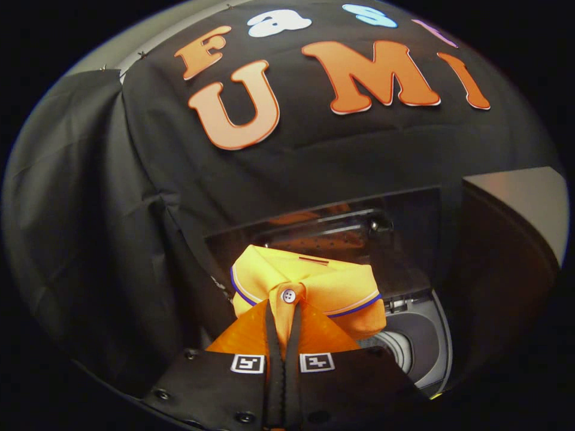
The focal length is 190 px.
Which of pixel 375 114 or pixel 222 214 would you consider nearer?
pixel 375 114

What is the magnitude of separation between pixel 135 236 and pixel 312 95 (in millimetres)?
812

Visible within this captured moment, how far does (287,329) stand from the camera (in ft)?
0.322

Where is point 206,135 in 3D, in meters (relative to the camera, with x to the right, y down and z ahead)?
(-0.275, -0.314, 0.563)

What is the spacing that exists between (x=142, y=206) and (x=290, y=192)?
578mm

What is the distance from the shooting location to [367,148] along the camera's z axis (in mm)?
485

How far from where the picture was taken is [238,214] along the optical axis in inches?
27.50

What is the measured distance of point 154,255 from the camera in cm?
60.0

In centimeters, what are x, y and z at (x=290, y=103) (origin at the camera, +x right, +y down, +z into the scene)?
(0.9, -36.6, 46.3)

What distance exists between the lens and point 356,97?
1.345 feet

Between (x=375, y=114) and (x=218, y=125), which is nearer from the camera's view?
(x=375, y=114)

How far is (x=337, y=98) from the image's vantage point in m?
0.426

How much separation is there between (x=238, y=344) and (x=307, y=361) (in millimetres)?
38

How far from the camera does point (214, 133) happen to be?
1.808ft

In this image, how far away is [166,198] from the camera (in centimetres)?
65.5

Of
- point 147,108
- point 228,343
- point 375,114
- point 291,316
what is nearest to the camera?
point 228,343

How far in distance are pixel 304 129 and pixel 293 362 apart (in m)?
0.566

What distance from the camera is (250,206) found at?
67.2cm

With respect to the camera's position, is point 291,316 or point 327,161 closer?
point 291,316

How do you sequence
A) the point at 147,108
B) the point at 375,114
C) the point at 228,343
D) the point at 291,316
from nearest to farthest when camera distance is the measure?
the point at 228,343
the point at 291,316
the point at 375,114
the point at 147,108

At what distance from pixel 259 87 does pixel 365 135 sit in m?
0.353

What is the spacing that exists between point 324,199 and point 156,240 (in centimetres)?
65.1

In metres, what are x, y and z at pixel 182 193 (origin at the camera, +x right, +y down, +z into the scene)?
(-0.400, -0.101, 0.659)
